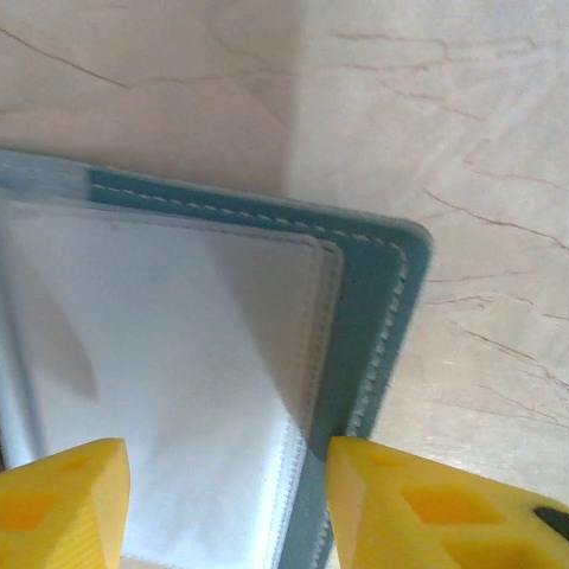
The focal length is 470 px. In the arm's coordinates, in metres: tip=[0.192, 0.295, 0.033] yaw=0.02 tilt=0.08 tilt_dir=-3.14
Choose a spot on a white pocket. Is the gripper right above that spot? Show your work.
White pocket: at (178, 344)
Spot straight below the gripper: (230, 410)
Gap right in the picture ≈ -0.011 m
Gap up in the picture ≈ 0.017 m
Picture right, in the arm's axes = (cos(yaw), sin(yaw)) = (cos(0.02), sin(0.02)) = (1.000, 0.020)
Picture up, in the arm's axes = (-sin(yaw), cos(yaw)) = (-0.020, 1.000)
Move = gap right · picture right + gap up · picture up = -0.011 · (1.000, 0.020) + 0.017 · (-0.020, 1.000) = (-0.011, 0.017) m
Target = tip + move = (0.192, 0.295) + (-0.011, 0.017) = (0.181, 0.312) m
Length of the move = √((-0.011)² + 0.017²) = 0.02025 m
Lined up (within 0.02 m)? 0.02025 ≥ 0.02, so no
